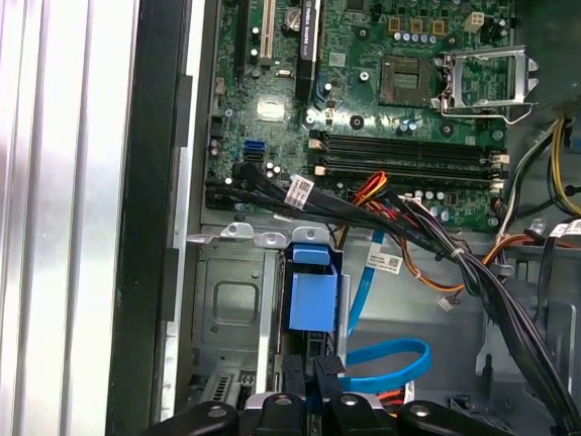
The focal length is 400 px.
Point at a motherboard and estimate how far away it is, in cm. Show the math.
Pixel: (333, 78)
Edge pixels: (213, 82), (493, 101)
Apparent size = √((493 - 213)² + (101 - 82)²) = 281 px
Physical size ≈ 22.6 cm
Distance = focal length · physical size / apparent size = 400 · 22.6 / 281 = 32.2 cm
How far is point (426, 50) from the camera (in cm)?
33.3
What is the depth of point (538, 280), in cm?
27.3
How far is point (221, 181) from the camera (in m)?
0.295
